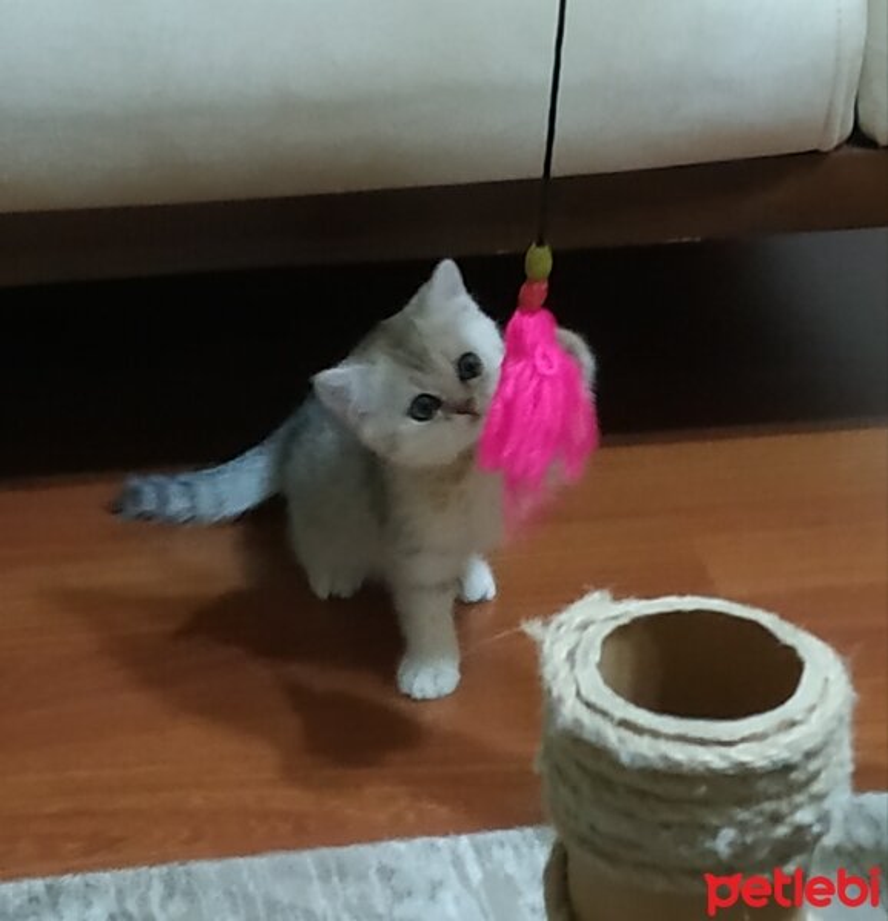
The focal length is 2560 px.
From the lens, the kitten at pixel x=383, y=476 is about 4.3 ft away.
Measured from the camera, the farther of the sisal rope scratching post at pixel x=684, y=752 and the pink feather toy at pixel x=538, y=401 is the pink feather toy.
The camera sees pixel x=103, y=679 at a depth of 4.4 ft.
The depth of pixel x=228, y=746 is 4.2 ft.
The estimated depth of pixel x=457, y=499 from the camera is 4.2 ft.
